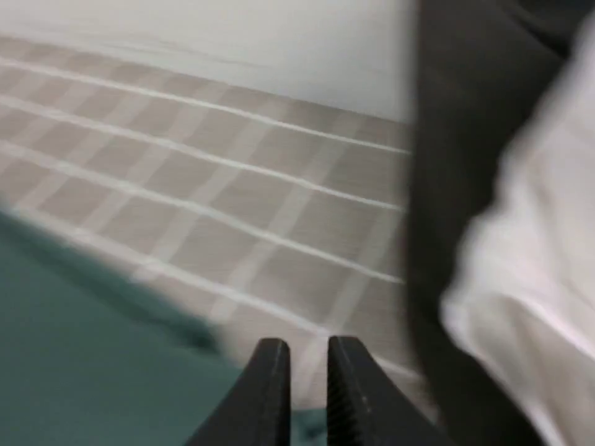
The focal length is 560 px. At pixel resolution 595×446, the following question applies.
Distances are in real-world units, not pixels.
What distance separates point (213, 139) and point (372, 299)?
14.8cm

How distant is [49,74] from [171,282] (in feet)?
0.77

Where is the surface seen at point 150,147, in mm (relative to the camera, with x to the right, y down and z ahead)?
(-89, -46, 342)

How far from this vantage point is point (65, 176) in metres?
0.34

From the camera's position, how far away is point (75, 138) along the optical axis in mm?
359

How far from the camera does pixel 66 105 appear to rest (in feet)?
1.27

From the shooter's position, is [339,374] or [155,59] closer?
[339,374]

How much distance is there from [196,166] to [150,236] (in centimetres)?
5.2

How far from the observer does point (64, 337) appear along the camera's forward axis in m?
0.27

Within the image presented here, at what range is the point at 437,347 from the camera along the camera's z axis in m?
0.23

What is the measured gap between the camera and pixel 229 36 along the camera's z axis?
34.1 cm

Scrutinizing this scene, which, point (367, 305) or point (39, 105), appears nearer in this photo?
point (367, 305)

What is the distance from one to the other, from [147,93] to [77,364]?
195 mm

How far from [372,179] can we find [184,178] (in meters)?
0.11

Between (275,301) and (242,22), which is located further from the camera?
(242,22)

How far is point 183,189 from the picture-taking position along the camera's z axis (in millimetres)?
314

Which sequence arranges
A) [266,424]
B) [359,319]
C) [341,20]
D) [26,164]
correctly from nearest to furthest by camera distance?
[266,424] → [359,319] → [341,20] → [26,164]

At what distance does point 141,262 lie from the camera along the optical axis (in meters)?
0.29

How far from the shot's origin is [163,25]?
0.36 metres

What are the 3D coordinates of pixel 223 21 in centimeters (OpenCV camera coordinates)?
(-4.4, -11.9, 33.5)

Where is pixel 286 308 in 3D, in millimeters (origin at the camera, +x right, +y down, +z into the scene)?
(-5, 39, 251)

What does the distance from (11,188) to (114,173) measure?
2.68 inches

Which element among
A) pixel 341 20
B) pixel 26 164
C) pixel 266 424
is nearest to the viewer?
pixel 266 424
